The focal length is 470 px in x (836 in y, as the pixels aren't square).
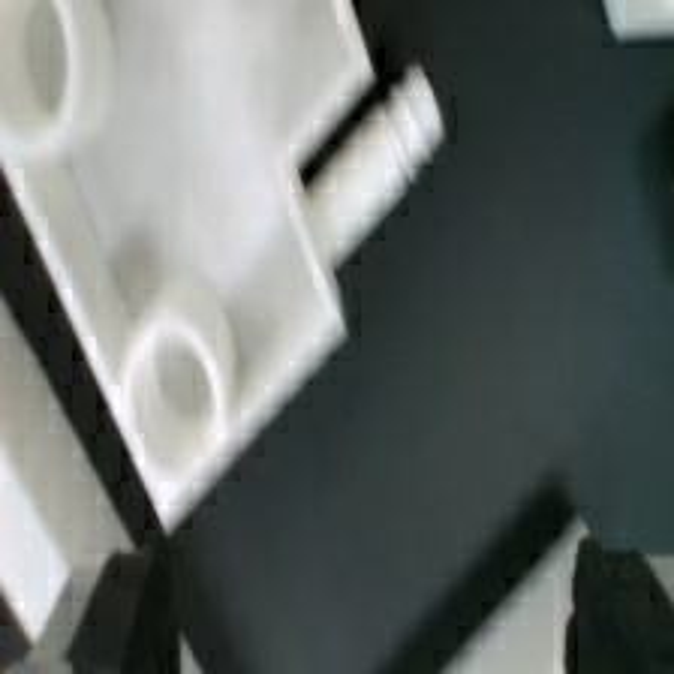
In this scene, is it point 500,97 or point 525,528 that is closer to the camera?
point 500,97

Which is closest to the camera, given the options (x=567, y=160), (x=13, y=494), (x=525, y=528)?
(x=13, y=494)

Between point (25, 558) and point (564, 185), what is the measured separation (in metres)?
0.20

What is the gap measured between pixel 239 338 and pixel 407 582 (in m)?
0.09

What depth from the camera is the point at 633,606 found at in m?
0.07

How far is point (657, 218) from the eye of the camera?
0.596 feet

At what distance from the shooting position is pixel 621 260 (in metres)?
0.18

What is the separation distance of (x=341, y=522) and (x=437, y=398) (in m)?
0.05

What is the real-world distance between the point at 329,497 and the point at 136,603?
0.13m

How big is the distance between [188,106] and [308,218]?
4.9 centimetres

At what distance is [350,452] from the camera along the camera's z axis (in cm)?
19.0

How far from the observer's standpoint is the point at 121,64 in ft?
0.53

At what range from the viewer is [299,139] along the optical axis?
0.474 feet

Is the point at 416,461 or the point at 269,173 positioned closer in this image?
the point at 269,173

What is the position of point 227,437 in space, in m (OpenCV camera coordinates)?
(-0.037, 0.019, 0.154)

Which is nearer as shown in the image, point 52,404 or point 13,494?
point 13,494

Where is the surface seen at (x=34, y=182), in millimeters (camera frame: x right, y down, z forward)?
(-93, -25, 144)

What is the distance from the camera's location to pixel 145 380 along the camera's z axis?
0.531 feet

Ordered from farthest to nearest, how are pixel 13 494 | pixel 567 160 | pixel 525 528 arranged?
pixel 525 528, pixel 567 160, pixel 13 494

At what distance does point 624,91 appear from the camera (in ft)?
0.57

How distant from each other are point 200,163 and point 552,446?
15.1 centimetres

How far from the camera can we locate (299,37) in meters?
0.16

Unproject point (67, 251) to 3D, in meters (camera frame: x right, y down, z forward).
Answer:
(-0.086, -0.014, 0.149)
